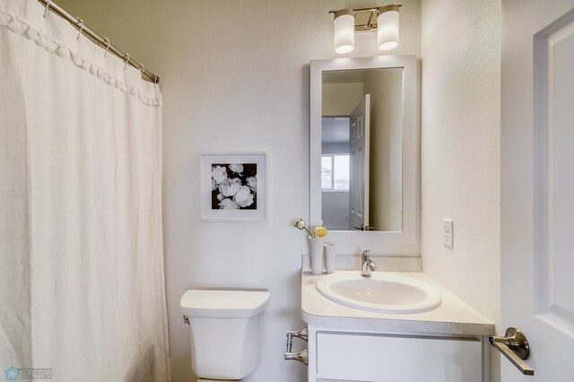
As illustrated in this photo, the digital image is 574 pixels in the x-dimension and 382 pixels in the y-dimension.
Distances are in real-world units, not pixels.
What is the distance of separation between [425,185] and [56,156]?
1.59 meters

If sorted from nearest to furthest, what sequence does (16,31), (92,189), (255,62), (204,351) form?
1. (16,31)
2. (92,189)
3. (204,351)
4. (255,62)

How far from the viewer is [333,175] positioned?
1.36m

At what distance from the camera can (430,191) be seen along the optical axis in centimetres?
121

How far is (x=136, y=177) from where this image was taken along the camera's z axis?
121cm

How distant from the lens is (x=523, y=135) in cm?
57

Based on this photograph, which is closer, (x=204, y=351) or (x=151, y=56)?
(x=204, y=351)

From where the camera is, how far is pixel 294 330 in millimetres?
1382

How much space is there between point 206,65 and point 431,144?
4.31 ft

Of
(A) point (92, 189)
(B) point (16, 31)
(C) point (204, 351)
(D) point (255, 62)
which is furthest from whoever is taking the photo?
(D) point (255, 62)

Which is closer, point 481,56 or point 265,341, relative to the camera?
point 481,56

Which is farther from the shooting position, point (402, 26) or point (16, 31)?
point (402, 26)

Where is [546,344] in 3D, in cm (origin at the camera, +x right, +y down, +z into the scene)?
(54, 32, 51)

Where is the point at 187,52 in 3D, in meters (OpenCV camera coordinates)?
(-0.59, -0.82, 1.43)

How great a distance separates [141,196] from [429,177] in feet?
4.82

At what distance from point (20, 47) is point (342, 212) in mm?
1406

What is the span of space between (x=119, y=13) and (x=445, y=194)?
2065mm

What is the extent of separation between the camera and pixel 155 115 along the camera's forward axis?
139cm

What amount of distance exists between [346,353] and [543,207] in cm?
72

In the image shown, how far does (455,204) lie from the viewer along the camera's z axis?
1004mm

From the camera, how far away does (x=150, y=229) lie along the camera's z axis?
1.34 m

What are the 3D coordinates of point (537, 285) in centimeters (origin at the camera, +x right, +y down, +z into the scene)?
(55, 21, 53)

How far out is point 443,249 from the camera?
1096 millimetres
